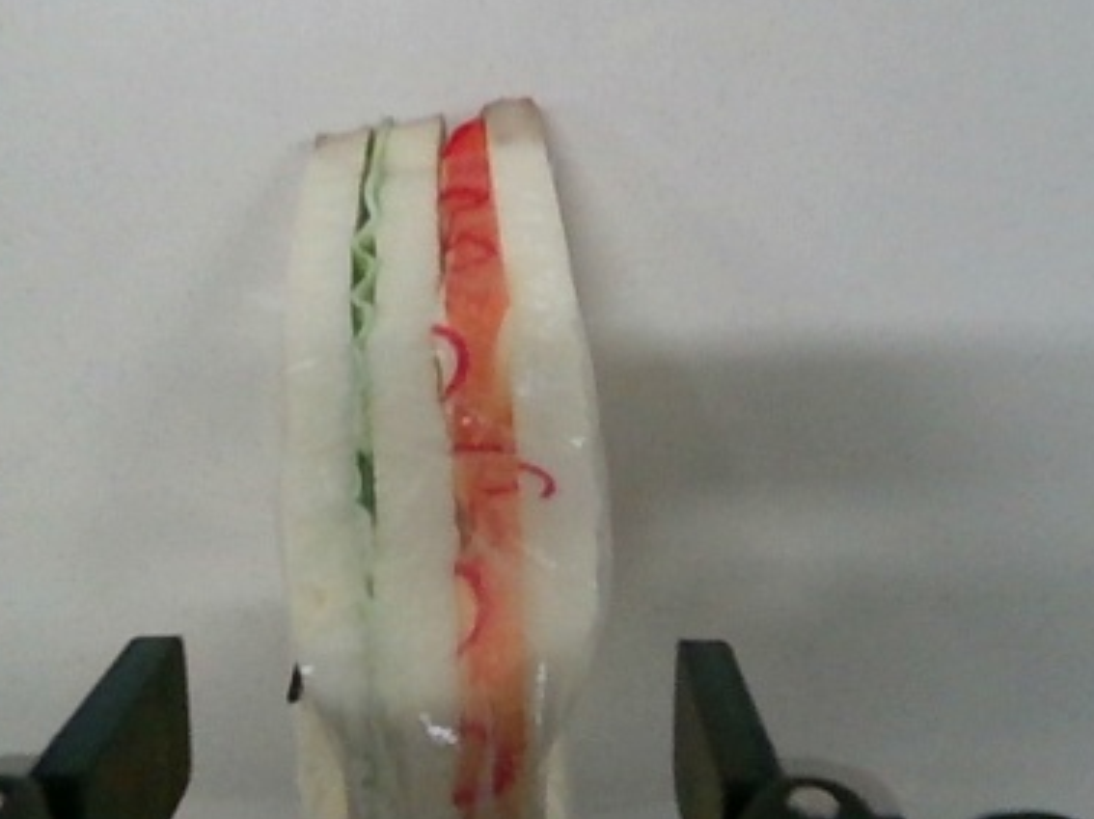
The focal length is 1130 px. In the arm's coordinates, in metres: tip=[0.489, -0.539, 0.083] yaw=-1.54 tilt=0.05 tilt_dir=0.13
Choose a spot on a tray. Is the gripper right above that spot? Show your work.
Tray: pixel (979, 70)
Where the gripper would land: (436, 678)
Error right in the image ≈ 0.107 m
Error up in the image ≈ 0.094 m
Image right, in the arm's axes = (cos(yaw), sin(yaw)) = (cos(-1.54), sin(-1.54)) = (0.031, -1.000)
Image up, in the arm's axes = (-sin(yaw), cos(yaw)) = (1.000, 0.031)
Move = error right * image right + error up * image up = 0.107 * (0.031, -1.000) + 0.094 * (1.000, 0.031) = (0.097, -0.104) m
Goal = tip + move = (0.489, -0.539) + (0.097, -0.104) = (0.586, -0.643) m
Distance to move = sqrt(0.097^2 + (-0.104)^2) = 0.142 m
Lined up (within 0.02 m)? 0.142 >= 0.02, so no
